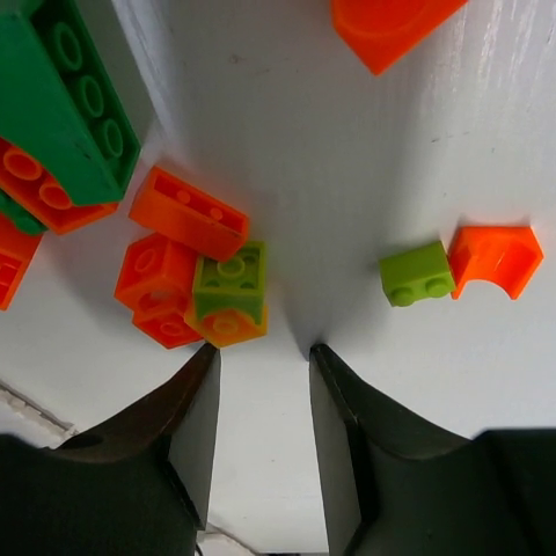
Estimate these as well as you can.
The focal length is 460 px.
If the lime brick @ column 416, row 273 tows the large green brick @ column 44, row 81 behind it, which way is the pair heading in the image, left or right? Right
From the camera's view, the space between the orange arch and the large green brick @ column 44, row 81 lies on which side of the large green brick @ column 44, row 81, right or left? Right
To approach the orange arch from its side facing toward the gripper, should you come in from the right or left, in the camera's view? Left
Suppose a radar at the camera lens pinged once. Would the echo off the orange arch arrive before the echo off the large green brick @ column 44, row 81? No
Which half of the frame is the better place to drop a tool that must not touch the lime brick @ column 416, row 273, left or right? Left
